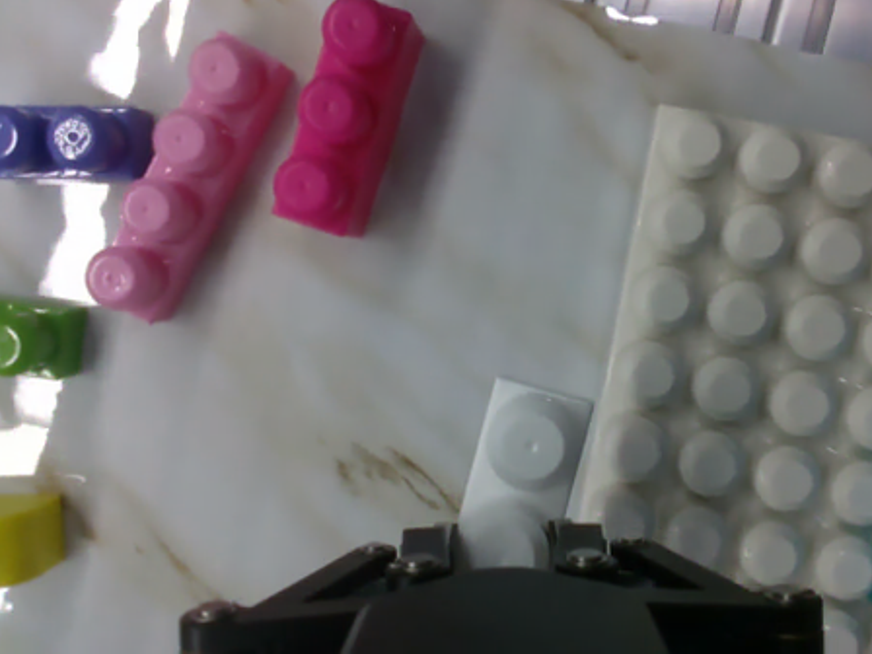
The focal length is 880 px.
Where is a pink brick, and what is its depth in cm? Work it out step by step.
Position in the image: (207, 139)
Edge pixels: (119, 309), (252, 49)
Apparent size = √((252 − 119)² + (309 − 49)²) = 292 px
Actual size ≈ 12.0 cm
Depth = focal length × actual size ÷ apparent size = 880 × 12.0 ÷ 292 = 36.2 cm
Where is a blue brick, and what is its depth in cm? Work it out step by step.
Position in the image: (34, 141)
Edge pixels: (61, 177), (62, 107)
Apparent size = √((62 − 61)² + (177 − 107)²) = 70 px
Actual size ≈ 3.0 cm
Depth = focal length × actual size ÷ apparent size = 880 × 3.0 ÷ 70 = 37.7 cm
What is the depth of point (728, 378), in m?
0.358
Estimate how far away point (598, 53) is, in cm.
38.8
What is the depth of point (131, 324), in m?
0.400
